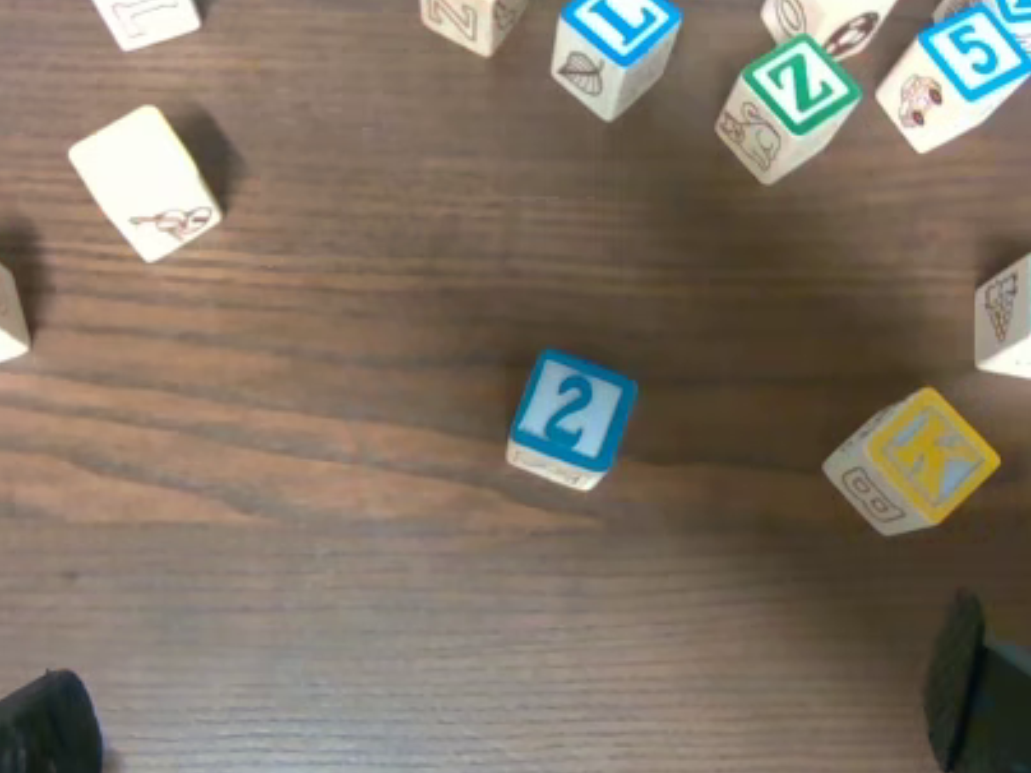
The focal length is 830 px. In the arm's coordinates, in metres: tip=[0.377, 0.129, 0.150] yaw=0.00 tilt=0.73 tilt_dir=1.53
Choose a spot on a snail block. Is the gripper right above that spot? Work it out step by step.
Snail block: pixel (797, 95)
Spot straight below the gripper: (478, 700)
Offset right in the image ≈ 0.099 m
Offset up in the image ≈ 0.185 m
Image right, in the arm's axes = (cos(yaw), sin(yaw)) = (cos(0.00), sin(0.00)) = (1.000, 0.000)
Image up, in the arm's axes = (-sin(yaw), cos(yaw)) = (0.000, 1.000)
Move = offset right × image right + offset up × image up = 0.099 × (1.000, 0.000) + 0.185 × (0.000, 1.000) = (0.099, 0.185) m
New position = tip + move = (0.377, 0.129) + (0.099, 0.185) = (0.476, 0.314) m
Length of the move = √(0.099² + 0.185²) = 0.210 m
Lined up (within 0.02 m)? 0.210 ≥ 0.02, so no
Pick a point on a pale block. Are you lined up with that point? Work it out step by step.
Pale block: pixel (133, 161)
Spot straight below the gripper: (478, 700)
Offset right in the image ≈ -0.107 m
Offset up in the image ≈ 0.155 m
Image right, in the arm's axes = (cos(yaw), sin(yaw)) = (cos(0.00), sin(0.00)) = (1.000, 0.000)
Image up, in the arm's axes = (-sin(yaw), cos(yaw)) = (0.000, 1.000)
Move = offset right × image right + offset up × image up = -0.107 × (1.000, 0.000) + 0.155 × (0.000, 1.000) = (-0.107, 0.155) m
New position = tip + move = (0.377, 0.129) + (-0.107, 0.155) = (0.270, 0.284) m
Length of the move = √((-0.107)² + 0.155²) = 0.188 m
Lined up (within 0.02 m)? 0.188 ≥ 0.02, so no
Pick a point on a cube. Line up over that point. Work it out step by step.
Cube: pixel (917, 460)
Spot straight below the gripper: (478, 700)
Offset right in the image ≈ 0.124 m
Offset up in the image ≈ 0.066 m
Image right, in the arm's axes = (cos(yaw), sin(yaw)) = (cos(0.00), sin(0.00)) = (1.000, 0.000)
Image up, in the arm's axes = (-sin(yaw), cos(yaw)) = (0.000, 1.000)
Move = offset right × image right + offset up × image up = 0.124 × (1.000, 0.000) + 0.066 × (0.000, 1.000) = (0.124, 0.066) m
New position = tip + move = (0.377, 0.129) + (0.124, 0.066) = (0.501, 0.195) m
Length of the move = √(0.124² + 0.066²) = 0.140 m
Already lined up (within 0.02 m)? 0.140 ≥ 0.02, so no
